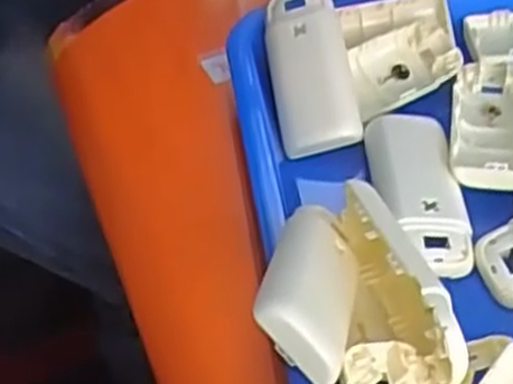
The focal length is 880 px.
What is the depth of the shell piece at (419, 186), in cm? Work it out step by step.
Endpoints: (395, 113), (443, 278)
Actual size ~ 8.7 cm
Size in the image = sqrt((443 - 395)**2 + (278 - 113)**2) = 172 px
Distance = focal length * actual size / size in the image = 880 * 8.7 / 172 = 44.5 cm
